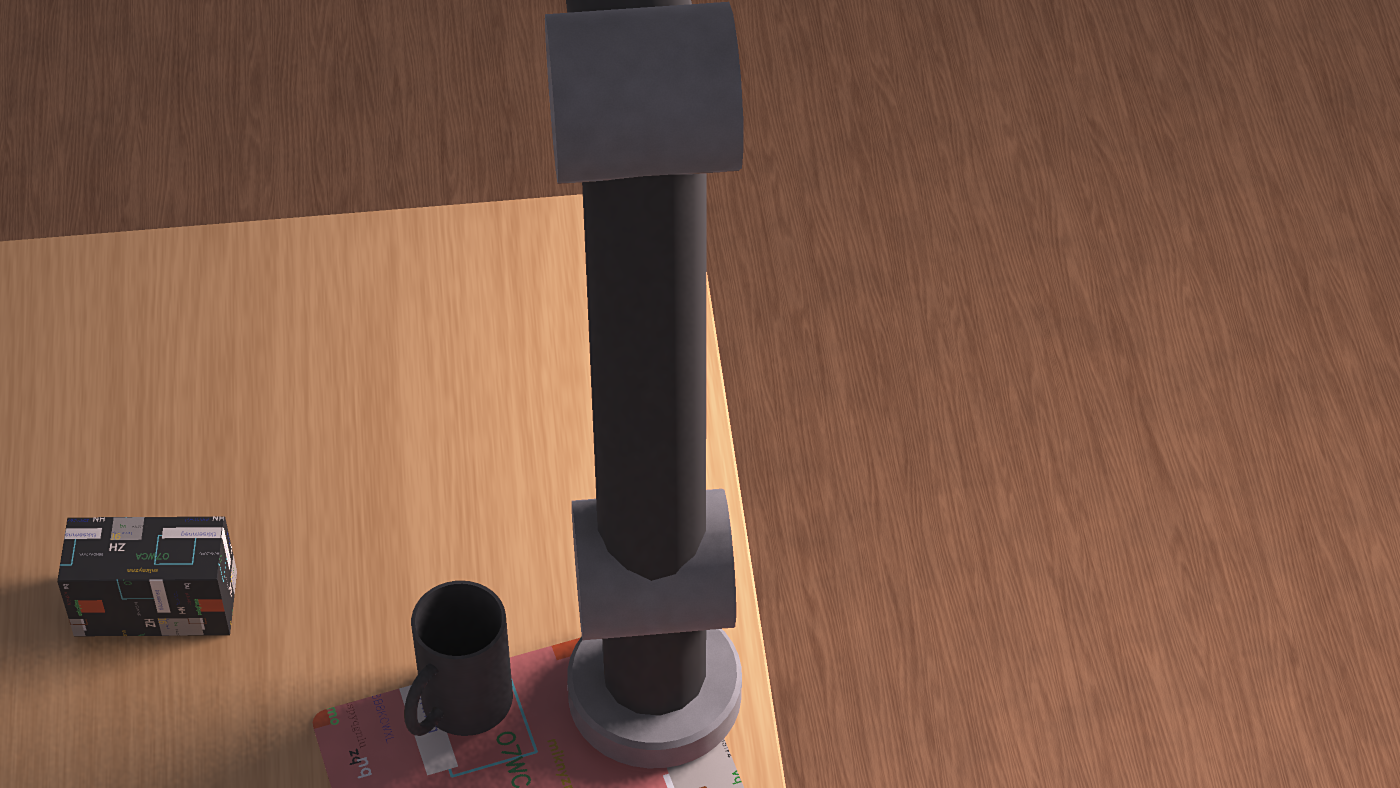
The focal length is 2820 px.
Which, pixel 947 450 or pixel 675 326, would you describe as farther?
pixel 947 450

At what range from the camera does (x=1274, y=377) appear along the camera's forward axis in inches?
135.53

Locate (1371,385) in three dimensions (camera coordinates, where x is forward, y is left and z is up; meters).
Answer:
(3.435, -0.818, 0.010)

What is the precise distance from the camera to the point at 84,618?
223.2 centimetres

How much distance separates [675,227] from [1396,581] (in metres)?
1.731

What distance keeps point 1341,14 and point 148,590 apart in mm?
2199

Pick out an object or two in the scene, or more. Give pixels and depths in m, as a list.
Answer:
- box (148, 576): 2.194 m

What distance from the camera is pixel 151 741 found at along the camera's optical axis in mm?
2192

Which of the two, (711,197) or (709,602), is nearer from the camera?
(709,602)

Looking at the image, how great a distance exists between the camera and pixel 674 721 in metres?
2.162

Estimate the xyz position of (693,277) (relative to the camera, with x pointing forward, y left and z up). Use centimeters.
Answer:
(181.0, 0.4, 7.5)

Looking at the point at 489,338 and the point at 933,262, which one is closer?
the point at 489,338

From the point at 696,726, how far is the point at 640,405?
372mm

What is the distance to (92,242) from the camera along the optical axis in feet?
8.252

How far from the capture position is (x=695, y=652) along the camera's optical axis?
212.6cm

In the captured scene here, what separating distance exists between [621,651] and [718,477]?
11.14 inches

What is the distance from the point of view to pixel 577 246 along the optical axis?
251.5 cm

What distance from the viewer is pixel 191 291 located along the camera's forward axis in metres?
2.480
